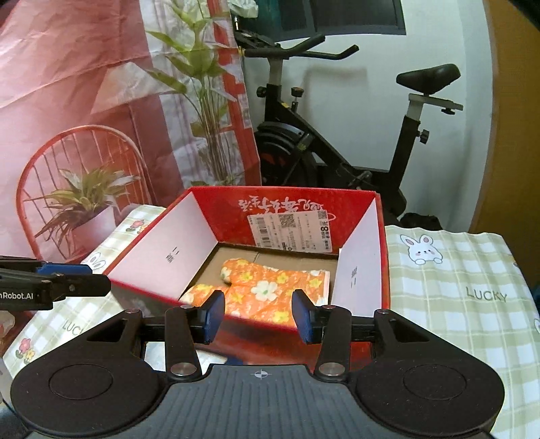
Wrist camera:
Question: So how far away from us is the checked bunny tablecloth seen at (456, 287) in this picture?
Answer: Somewhere near 301 mm.

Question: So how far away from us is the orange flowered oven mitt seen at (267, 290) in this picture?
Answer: Somewhere near 350 mm.

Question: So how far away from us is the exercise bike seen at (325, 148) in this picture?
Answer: Somewhere near 981 mm.

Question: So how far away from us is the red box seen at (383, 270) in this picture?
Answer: Somewhere near 208 mm.

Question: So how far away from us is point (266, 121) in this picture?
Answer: Somewhere near 1067 mm.

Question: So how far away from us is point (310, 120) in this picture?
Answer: Somewhere near 1211 mm.

